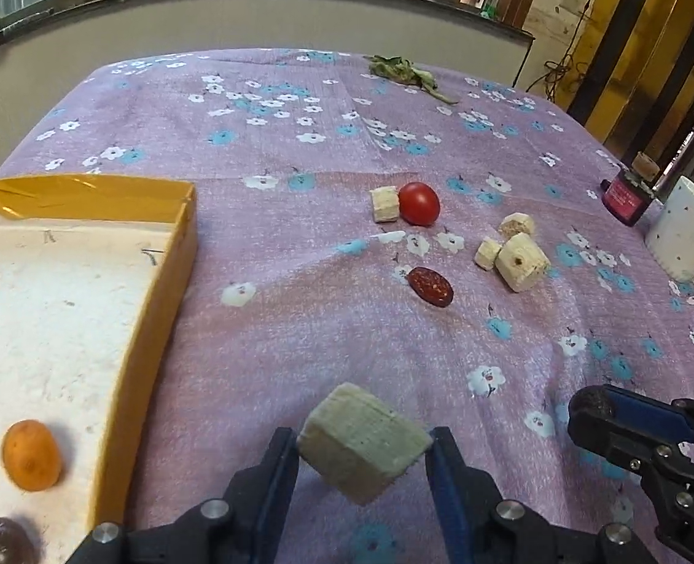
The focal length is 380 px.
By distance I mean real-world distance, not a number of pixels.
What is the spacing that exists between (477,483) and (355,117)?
0.38 m

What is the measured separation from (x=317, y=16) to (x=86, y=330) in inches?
47.36

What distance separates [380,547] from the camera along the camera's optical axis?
0.13 metres

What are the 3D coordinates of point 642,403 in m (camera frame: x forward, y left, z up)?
(0.129, -0.138, -0.051)

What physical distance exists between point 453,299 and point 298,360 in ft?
0.34

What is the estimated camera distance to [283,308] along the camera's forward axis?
200 mm

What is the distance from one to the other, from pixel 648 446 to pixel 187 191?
0.26 meters

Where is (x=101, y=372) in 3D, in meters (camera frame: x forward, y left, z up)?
(0.156, 0.124, -0.040)

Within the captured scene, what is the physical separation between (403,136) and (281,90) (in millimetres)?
166

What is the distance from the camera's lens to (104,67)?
0.46 meters

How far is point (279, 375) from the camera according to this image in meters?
0.18

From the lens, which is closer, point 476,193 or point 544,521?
point 544,521

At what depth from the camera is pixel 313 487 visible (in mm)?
143

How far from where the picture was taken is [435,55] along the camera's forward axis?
3.776 feet

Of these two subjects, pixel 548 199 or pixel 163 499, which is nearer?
pixel 163 499

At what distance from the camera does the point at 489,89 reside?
59.5cm

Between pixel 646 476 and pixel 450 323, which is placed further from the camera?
pixel 450 323

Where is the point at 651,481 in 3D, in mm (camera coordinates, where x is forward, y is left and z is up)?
(89, -112, -67)

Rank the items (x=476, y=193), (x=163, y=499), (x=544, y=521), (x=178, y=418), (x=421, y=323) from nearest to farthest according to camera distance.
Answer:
(x=544, y=521) < (x=163, y=499) < (x=178, y=418) < (x=421, y=323) < (x=476, y=193)

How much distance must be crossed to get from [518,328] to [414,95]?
1.265 ft

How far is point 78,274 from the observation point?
0.19 meters

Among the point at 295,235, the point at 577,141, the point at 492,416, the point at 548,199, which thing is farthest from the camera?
the point at 577,141

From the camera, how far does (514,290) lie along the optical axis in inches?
9.39
